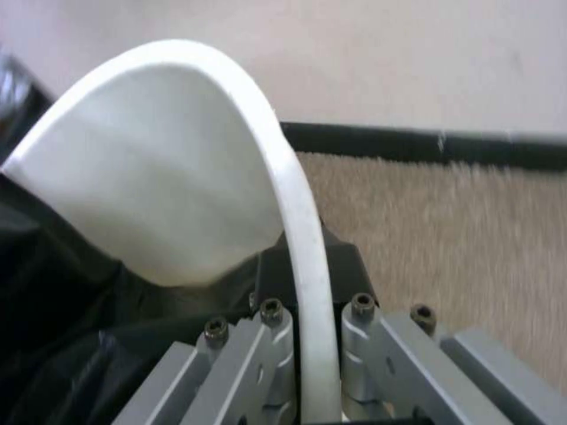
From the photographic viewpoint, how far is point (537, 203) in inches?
15.57

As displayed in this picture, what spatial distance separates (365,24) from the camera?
340mm

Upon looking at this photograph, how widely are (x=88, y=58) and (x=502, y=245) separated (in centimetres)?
70.7

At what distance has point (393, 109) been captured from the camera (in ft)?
1.424

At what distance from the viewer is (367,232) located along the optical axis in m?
0.460

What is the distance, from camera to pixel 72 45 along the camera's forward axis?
0.493 meters

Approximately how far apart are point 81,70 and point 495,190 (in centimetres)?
73.3

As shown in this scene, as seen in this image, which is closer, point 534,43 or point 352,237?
point 534,43

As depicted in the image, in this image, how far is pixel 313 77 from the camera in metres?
0.420

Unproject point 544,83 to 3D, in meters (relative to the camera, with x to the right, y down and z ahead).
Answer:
(0.314, -0.118, 0.343)

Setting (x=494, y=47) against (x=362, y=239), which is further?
(x=362, y=239)

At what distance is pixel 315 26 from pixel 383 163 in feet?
0.710

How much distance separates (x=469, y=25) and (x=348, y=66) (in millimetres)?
140

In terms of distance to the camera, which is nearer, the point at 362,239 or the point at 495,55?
the point at 495,55

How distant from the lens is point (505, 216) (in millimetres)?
405

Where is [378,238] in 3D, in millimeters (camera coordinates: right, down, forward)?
(149, 29, 452)

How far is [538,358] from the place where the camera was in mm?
343

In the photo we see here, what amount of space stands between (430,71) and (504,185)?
0.178m

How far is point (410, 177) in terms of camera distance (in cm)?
46.7

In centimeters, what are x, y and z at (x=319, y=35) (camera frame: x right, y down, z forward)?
(4.5, -17.1, 36.5)

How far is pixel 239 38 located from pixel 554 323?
19.29 inches
